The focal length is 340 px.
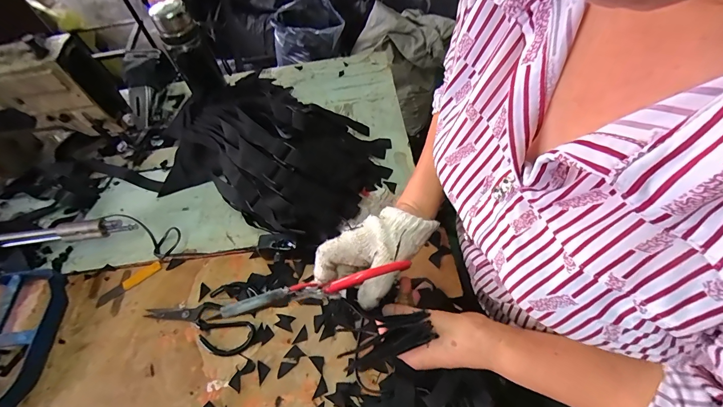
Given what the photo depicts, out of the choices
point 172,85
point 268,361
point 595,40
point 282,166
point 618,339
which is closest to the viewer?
point 595,40

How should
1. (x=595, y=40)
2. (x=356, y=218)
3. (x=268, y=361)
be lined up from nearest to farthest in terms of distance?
(x=595, y=40) < (x=268, y=361) < (x=356, y=218)

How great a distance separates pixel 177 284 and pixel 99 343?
132 millimetres

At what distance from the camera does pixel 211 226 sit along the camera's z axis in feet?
2.077

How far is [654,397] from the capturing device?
0.831 feet

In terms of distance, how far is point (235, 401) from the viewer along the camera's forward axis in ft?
1.553

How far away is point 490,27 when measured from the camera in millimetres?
247

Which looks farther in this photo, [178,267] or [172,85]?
[172,85]

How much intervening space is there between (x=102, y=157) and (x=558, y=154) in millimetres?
880

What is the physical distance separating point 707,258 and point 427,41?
54.23 inches

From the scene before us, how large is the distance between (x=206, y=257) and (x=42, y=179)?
418mm

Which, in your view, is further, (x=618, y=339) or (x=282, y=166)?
(x=282, y=166)

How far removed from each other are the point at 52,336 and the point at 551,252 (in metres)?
0.692

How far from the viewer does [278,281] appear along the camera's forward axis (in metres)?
0.566

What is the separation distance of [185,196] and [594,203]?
680mm

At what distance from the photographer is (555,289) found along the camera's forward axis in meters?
0.224

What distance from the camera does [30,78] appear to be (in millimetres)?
553

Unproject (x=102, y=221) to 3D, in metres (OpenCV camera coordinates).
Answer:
(-0.442, 0.032, 0.579)

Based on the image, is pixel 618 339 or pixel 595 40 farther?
pixel 618 339

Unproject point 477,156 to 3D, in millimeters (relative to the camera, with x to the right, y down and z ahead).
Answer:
(95, -38, 276)

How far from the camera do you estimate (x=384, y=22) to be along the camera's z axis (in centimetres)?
140.6

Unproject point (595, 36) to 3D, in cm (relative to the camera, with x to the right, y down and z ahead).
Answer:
(11.9, -8.5, 17.3)

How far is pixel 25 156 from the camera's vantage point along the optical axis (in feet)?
2.414
